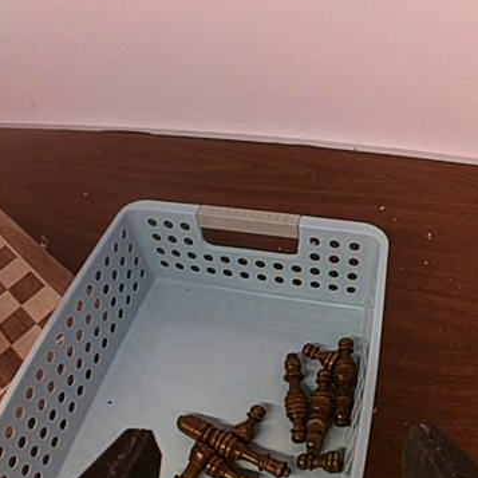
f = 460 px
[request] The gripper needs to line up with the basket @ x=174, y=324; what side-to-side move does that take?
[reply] Left by 85 mm
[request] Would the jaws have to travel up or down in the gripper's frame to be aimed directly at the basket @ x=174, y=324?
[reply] Down
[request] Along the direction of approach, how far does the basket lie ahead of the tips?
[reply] 232 mm
